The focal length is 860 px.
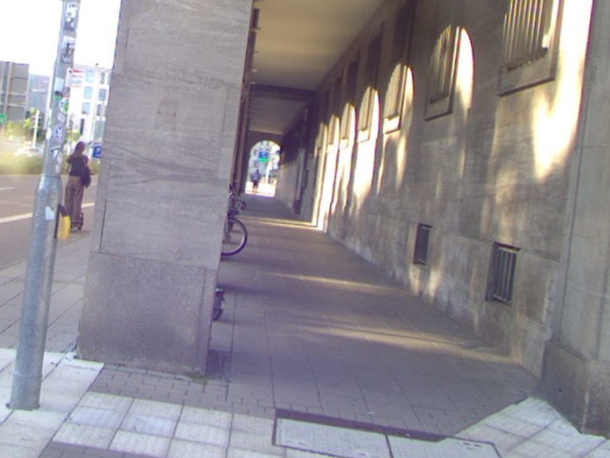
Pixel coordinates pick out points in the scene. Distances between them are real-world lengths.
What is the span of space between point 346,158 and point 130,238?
56.2 feet

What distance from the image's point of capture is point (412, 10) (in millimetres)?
15449

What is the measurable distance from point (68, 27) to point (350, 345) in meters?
4.07

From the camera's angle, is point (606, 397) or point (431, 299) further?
point (431, 299)

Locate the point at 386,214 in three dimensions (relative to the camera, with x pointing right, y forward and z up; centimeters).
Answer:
(133, 1556, 27)

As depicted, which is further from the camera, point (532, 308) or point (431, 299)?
point (431, 299)

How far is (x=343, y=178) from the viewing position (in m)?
23.0

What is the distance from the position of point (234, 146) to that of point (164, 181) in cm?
53

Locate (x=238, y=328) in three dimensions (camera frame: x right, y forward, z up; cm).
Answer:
(-61, 791, -86)

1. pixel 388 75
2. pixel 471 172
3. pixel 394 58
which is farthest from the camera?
pixel 388 75

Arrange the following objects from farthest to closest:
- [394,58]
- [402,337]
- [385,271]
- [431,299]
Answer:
[394,58] > [385,271] > [431,299] > [402,337]

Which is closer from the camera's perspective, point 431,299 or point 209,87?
point 209,87

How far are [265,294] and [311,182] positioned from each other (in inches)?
941

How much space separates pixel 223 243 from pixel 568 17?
12.1ft

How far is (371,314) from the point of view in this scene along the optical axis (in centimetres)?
972

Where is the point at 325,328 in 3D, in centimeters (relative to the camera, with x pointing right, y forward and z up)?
(15, 847, -89)

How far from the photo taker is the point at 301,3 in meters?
19.7

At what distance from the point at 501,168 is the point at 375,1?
10617mm

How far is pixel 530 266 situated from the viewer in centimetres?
784

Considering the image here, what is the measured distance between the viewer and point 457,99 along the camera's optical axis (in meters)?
11.3

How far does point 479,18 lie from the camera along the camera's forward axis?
10654 mm

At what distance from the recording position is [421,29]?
14286 millimetres

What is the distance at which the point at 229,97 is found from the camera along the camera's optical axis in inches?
231
